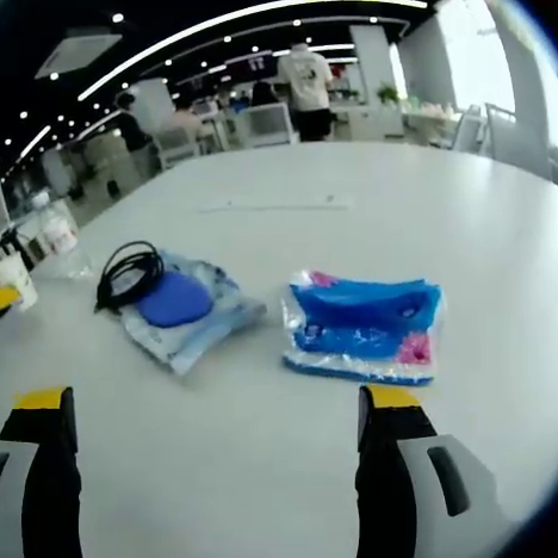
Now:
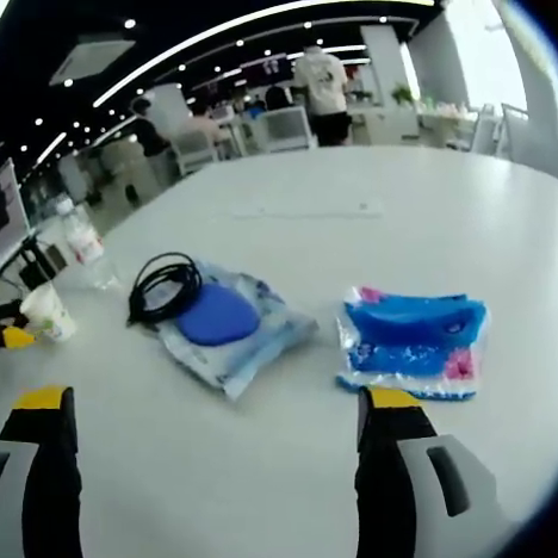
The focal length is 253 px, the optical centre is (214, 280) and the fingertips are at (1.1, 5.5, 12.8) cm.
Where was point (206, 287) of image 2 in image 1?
[167, 274]
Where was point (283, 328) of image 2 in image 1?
[233, 310]
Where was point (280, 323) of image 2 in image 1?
[231, 306]
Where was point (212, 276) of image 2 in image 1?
[175, 264]
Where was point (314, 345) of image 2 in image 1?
[261, 326]
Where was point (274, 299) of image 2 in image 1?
[228, 284]
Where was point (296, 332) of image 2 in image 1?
[244, 313]
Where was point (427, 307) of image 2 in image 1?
[378, 290]
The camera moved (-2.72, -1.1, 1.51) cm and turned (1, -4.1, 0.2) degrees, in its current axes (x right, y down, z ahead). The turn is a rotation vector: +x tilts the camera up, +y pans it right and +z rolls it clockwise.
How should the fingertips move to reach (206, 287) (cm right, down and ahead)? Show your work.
Match in image 1: (167, 274)
Lens distortion: small
Without the rotation = (167, 274) rotated by (-1, 4.1, -0.2) degrees = (186, 279)
Parallax in x = 186 - 206 = -20 px
Pixels from centre = 186 - 214 = -28 px
Depth = (focal length * move right - pixels from centre * move ahead) / parallax = (253 * (-2.72) - (-28) * 1.51) / (-20) = (-688.16 - (-42.28)) / (-20) = -645.88 / (-20) = 32.3 cm
Right of the camera = (x - centre x) * depth / focal length = (206 - 214) * 32.3 / 253 = -1.0 cm
Down from the camera = (y - centre y) * depth / focal length = (287 - 280) * 32.3 / 253 = 0.9 cm
From the fingertips = (right, down, depth) - fingertips = (-1.0, 0.9, 32.3) - (1.1, 5.5, 12.8) = (-2.1, -4.6, 19.5) cm
Is that point where the fingertips would close? no
